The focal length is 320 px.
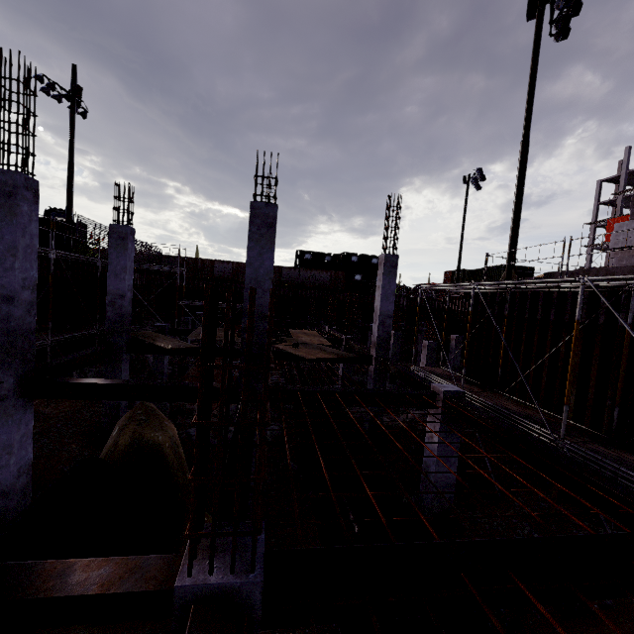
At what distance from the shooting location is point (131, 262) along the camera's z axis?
11.5 metres

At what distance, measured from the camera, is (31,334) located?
678 centimetres

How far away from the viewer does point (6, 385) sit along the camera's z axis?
20.9 feet

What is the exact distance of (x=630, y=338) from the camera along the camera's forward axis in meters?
7.95

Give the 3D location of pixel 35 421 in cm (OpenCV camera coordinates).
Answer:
(-1082, 401, 1217)

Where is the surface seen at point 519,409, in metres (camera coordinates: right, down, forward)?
(6.35, 2.90, 9.94)

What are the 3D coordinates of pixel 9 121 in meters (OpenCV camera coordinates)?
(-5.90, -3.75, 6.08)

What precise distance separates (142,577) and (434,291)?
174 feet

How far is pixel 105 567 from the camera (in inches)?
95.8

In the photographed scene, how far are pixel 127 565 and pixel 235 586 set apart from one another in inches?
36.7

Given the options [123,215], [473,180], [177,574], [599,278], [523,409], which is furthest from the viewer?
[473,180]

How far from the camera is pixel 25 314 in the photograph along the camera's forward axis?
6570 millimetres

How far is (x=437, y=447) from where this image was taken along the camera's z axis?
7996mm

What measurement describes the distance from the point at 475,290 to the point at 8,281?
14.8 m

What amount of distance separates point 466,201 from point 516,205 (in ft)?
62.0

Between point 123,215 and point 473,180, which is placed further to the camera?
point 473,180

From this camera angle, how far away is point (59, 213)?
26.3m

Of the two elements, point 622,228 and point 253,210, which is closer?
point 253,210

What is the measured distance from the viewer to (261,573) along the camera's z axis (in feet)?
7.63

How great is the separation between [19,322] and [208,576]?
6.93m

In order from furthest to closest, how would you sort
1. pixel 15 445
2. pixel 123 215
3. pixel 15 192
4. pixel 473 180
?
pixel 473 180
pixel 123 215
pixel 15 445
pixel 15 192

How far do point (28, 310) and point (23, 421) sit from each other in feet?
7.76

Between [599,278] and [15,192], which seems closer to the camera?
[15,192]
